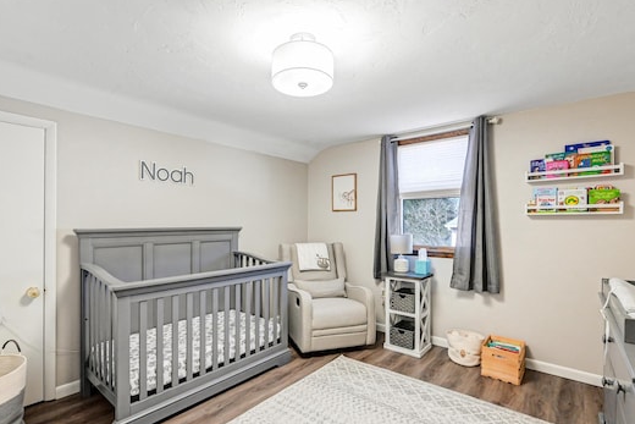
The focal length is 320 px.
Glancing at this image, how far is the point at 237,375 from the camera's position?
7.59ft

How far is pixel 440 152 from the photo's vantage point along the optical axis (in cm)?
333

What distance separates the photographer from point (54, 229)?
83.6 inches

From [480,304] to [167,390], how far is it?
107 inches

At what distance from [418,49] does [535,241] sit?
1971 mm

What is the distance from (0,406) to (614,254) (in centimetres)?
408

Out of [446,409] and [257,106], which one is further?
[257,106]

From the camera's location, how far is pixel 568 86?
231cm

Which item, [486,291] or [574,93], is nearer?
[574,93]

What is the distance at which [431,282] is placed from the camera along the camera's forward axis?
10.8 feet

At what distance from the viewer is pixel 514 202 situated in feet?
9.36

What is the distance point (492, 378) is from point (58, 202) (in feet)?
11.6

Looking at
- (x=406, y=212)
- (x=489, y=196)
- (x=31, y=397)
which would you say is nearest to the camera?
(x=31, y=397)

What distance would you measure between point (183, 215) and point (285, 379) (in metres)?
1.70

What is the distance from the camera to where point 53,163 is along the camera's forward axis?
6.98ft

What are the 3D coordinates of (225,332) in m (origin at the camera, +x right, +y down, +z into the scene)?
(-0.68, 0.89, 2.24)

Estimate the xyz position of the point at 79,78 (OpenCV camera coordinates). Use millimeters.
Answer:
(-1564, -869, 2051)

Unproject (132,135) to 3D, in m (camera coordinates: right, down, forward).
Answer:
(-1.53, -0.63, 2.58)

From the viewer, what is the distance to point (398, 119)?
9.94ft

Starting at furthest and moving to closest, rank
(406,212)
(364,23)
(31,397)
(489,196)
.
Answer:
(406,212)
(489,196)
(31,397)
(364,23)

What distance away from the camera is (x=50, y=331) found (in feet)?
6.88

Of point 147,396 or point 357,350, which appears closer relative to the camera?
point 147,396

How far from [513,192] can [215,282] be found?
261 centimetres
